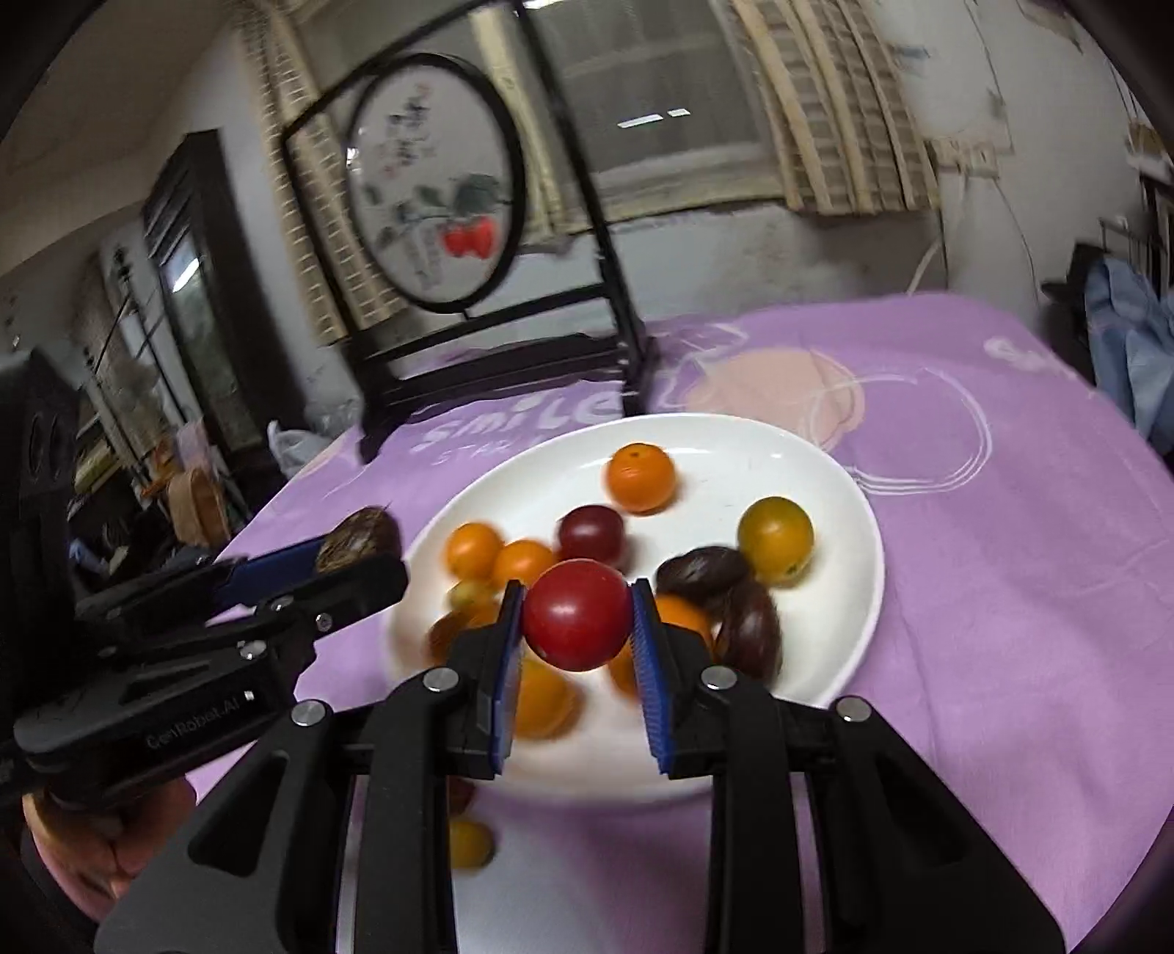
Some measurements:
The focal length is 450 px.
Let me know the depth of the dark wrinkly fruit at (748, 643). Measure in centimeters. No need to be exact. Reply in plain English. The camera is separated from the dark wrinkly fruit at (748, 643) by 14 cm.
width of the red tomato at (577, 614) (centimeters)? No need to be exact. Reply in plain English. A grasp on the red tomato at (577, 614) requires a jaw opening of about 3 cm.
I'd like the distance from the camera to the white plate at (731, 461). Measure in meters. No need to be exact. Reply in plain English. The white plate at (731, 461) has a depth from the camera of 0.28 m.
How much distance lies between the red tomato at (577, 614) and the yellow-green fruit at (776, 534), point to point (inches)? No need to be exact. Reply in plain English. Straight-line distance, the red tomato at (577, 614) to the yellow-green fruit at (776, 534): 5 in.
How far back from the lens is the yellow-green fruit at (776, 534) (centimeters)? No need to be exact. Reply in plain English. The estimated depth of the yellow-green fruit at (776, 534) from the camera is 19 cm.
